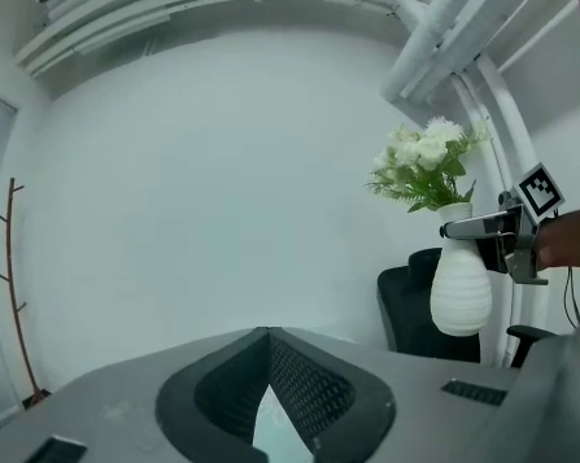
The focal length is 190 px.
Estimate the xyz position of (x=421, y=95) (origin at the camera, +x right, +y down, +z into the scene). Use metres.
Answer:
(0.870, -0.865, 1.019)

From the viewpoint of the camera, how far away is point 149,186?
0.813 metres

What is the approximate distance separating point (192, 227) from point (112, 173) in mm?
609

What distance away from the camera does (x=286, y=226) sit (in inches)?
34.30

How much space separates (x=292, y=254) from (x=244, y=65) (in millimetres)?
1171

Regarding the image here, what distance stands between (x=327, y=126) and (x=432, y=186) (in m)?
0.832

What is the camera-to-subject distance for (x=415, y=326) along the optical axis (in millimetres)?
758

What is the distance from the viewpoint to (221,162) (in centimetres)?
87.3

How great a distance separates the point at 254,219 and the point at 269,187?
166mm

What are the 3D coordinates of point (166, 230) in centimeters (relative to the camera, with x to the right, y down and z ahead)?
(-56.8, -0.6, 79.7)

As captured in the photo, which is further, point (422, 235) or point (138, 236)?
point (422, 235)

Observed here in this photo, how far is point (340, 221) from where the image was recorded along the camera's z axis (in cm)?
90.8

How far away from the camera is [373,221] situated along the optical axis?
3.052 ft

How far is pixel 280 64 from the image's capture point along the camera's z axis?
1.005 m

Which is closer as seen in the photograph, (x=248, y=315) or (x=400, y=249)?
(x=248, y=315)

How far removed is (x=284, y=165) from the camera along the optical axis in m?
0.910

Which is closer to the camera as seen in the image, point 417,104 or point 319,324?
point 319,324

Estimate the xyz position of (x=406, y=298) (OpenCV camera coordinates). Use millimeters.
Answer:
(528, 297, 806)

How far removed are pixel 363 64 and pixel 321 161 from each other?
901 millimetres

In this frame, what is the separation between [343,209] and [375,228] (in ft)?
0.614

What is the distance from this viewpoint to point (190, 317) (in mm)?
759
